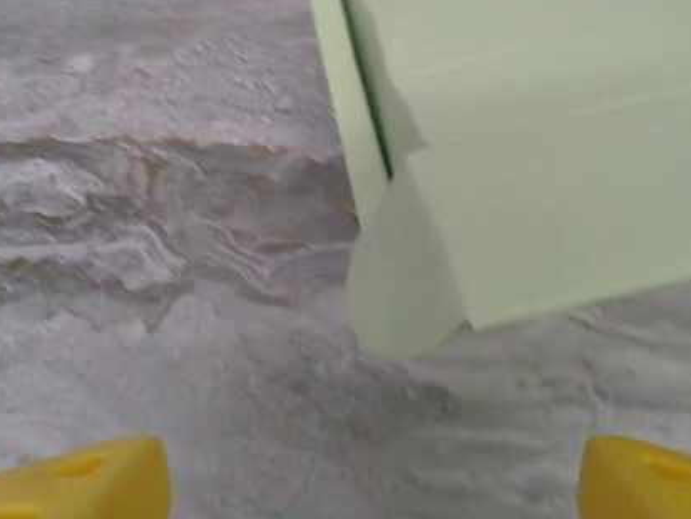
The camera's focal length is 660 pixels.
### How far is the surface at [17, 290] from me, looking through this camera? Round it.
0.19 m

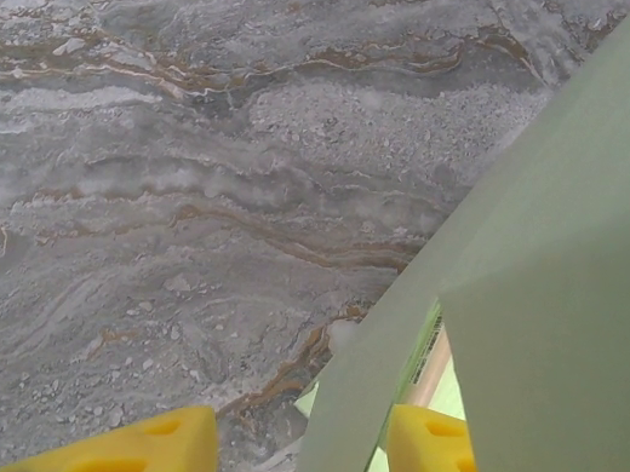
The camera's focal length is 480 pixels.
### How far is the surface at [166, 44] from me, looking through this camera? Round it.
0.25 m

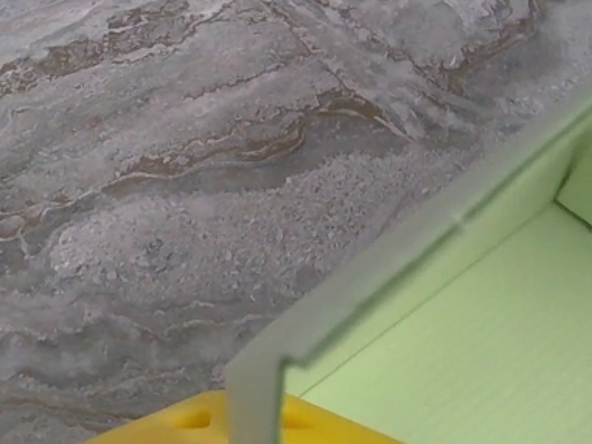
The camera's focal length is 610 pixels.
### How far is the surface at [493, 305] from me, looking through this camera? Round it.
0.21 m

